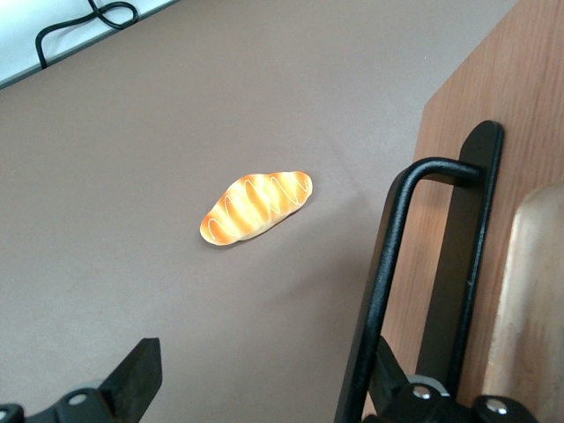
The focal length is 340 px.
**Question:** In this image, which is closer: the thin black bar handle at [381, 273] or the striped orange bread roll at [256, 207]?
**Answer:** The thin black bar handle.

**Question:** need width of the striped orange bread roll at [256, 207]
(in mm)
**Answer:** 62 millimetres.

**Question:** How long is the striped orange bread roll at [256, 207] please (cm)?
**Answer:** 12.8 centimetres.

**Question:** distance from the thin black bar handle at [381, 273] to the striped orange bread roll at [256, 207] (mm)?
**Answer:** 246 millimetres.

